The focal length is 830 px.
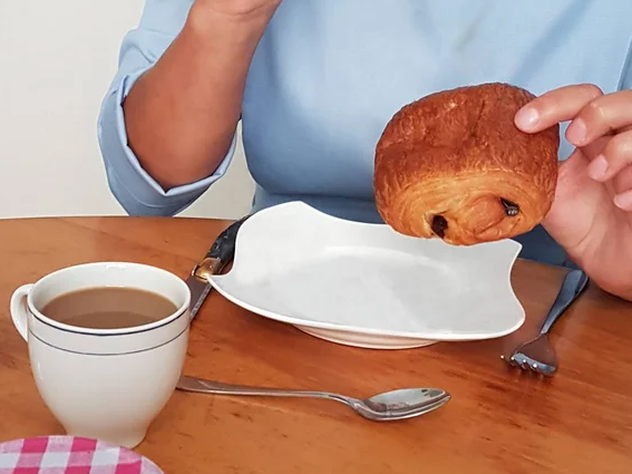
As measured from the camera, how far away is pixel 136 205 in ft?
3.49

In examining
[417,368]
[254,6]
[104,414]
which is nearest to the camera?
[104,414]

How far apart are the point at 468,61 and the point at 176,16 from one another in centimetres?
37

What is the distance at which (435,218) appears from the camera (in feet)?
2.41

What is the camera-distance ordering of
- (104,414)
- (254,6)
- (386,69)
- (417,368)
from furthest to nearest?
(386,69), (254,6), (417,368), (104,414)

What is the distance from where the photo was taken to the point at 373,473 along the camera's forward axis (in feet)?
1.78

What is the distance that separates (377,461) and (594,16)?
68 centimetres

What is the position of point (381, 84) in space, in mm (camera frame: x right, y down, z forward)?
(81, -187, 1015)

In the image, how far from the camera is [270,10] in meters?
0.89

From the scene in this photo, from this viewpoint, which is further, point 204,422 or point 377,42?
point 377,42

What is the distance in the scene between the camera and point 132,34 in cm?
106

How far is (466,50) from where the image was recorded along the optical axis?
3.29 ft

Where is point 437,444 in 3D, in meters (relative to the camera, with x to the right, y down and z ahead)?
(0.09, 0.15, 0.58)

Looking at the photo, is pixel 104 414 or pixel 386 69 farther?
pixel 386 69

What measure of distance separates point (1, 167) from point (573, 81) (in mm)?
1214

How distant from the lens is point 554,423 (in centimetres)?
62

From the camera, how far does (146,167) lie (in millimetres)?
1015

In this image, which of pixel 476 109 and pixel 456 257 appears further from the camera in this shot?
pixel 456 257

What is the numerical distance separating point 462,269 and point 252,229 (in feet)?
0.72

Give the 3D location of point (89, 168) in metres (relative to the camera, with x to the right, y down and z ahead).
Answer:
(-0.49, -0.15, 1.79)

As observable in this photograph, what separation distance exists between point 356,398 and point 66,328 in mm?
233

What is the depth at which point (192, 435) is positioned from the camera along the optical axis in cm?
57

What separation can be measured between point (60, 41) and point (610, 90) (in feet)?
3.61
